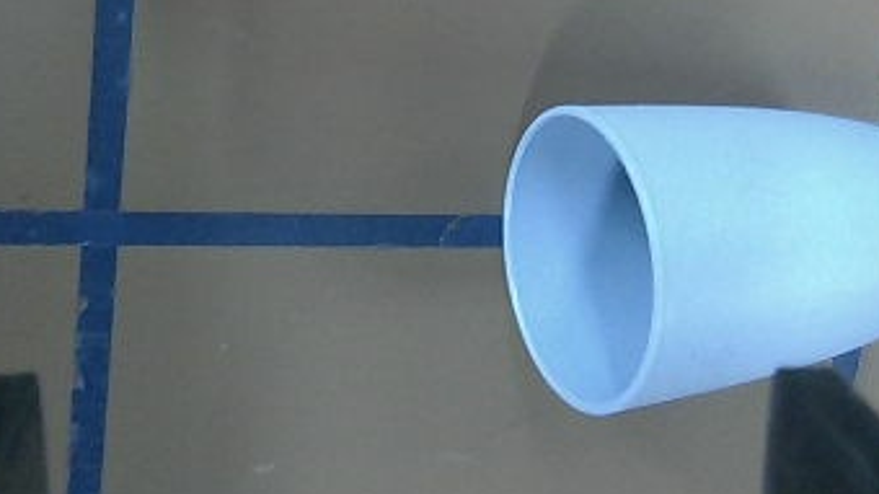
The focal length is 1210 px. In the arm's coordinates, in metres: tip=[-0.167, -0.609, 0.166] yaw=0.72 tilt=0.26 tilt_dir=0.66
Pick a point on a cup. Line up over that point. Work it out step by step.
Cup: pixel (735, 262)
Where the gripper would land: (202, 118)
Offset right in the picture ≈ 0.115 m
Offset up in the picture ≈ -0.026 m
Picture right, in the arm's axes = (cos(yaw), sin(yaw)) = (cos(0.72), sin(0.72)) = (0.752, 0.659)
Picture up, in the arm's axes = (-sin(yaw), cos(yaw)) = (-0.659, 0.752)
Move = offset right * picture right + offset up * picture up = 0.115 * (0.752, 0.659) + (-0.026) * (-0.659, 0.752) = (0.104, 0.056) m
Goal = tip + move = (-0.167, -0.609) + (0.104, 0.056) = (-0.063, -0.553) m
Length of the move = sqrt(0.104^2 + 0.056^2) = 0.118 m
Already lined up (within 0.02 m)? 0.118 >= 0.02, so no
